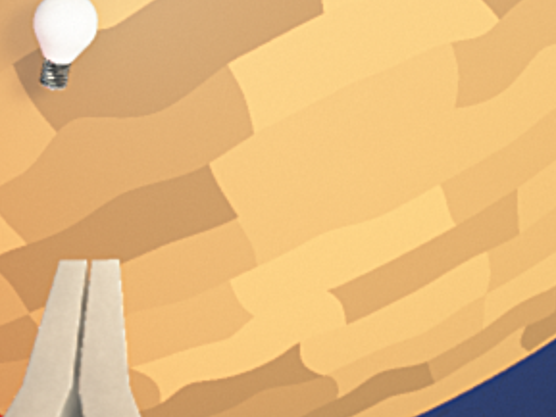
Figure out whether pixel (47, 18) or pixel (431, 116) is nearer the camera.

Pixel (47, 18), by the look of it.

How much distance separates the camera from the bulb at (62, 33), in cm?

Estimated at 22.8 cm.

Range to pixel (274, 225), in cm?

I'd say 37.3 cm.

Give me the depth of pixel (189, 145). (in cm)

It's about 32.1 cm away.

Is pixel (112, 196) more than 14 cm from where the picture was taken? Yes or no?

Yes.

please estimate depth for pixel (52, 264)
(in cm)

34.9 cm, roughly.

